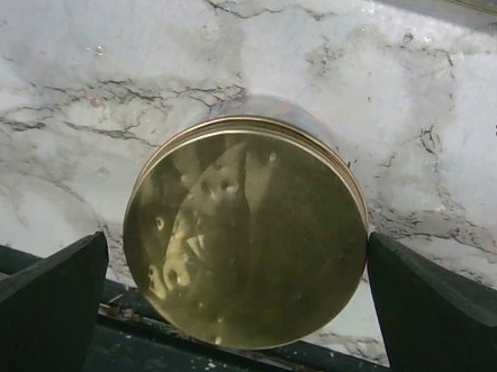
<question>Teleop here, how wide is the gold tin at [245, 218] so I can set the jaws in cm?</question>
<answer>8.4</answer>
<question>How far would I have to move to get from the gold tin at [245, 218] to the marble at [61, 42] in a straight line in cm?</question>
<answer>12.3</answer>
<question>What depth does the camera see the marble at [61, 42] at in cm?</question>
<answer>19.4</answer>
